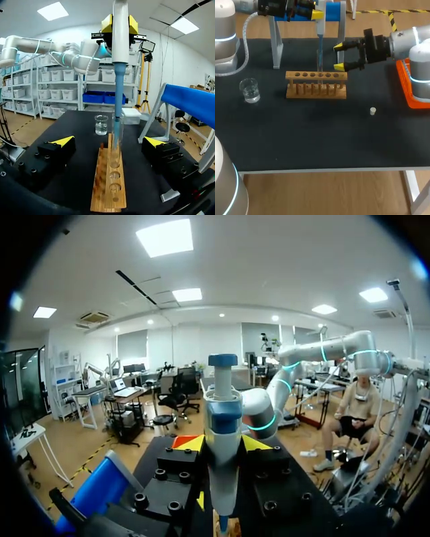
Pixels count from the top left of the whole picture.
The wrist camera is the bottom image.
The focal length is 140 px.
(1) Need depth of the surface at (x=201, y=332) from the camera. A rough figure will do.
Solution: ~500cm
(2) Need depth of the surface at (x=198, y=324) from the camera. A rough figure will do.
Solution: ~491cm
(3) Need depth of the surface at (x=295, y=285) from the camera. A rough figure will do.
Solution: ~206cm
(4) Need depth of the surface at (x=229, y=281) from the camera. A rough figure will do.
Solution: ~218cm
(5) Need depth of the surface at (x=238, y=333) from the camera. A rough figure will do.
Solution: ~513cm
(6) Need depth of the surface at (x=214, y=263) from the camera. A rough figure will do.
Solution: ~159cm
